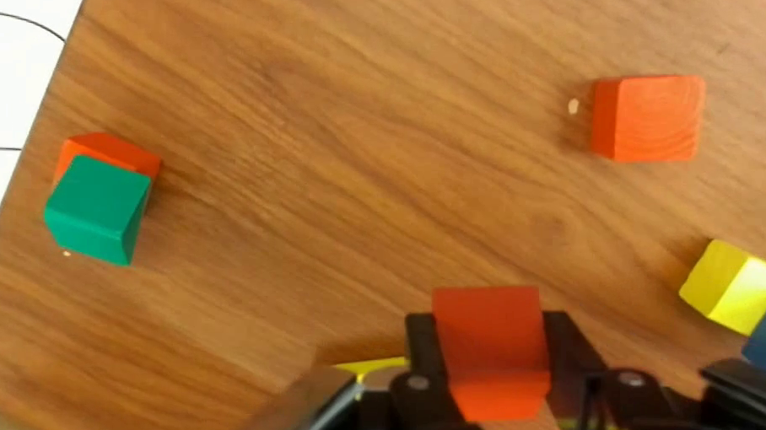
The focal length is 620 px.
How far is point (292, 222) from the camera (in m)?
0.274
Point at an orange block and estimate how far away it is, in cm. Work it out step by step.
Location: (647, 107)
Edges: (593, 118), (701, 118)
Size in the image = 701 − 593 = 108 px
Real size ≈ 3.9 cm
Depth = focal length × real size ÷ size in the image = 620 × 3.9 ÷ 108 = 22.4 cm
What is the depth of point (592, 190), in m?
0.263
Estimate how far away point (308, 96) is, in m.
0.257
